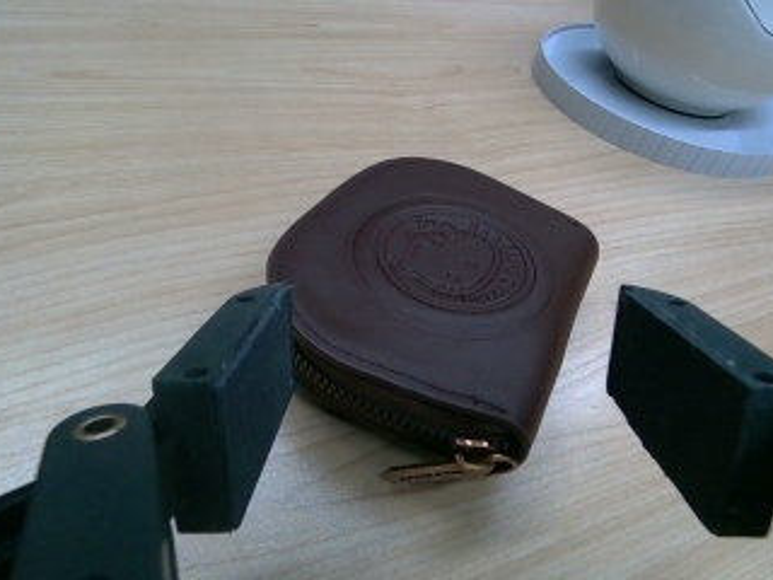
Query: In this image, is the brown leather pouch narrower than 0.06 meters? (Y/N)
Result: N
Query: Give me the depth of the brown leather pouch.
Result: About 0.155 meters
